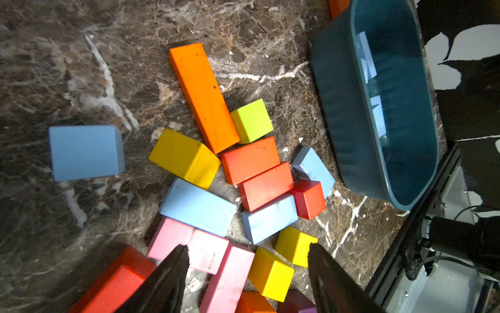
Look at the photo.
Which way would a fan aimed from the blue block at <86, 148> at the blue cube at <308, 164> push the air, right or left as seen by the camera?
Right
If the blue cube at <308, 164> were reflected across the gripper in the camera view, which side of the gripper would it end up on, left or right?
Left
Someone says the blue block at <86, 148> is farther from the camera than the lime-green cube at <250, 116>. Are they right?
No
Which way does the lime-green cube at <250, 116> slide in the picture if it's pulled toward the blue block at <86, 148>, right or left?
Left
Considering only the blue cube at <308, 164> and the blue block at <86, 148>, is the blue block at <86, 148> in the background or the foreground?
The foreground
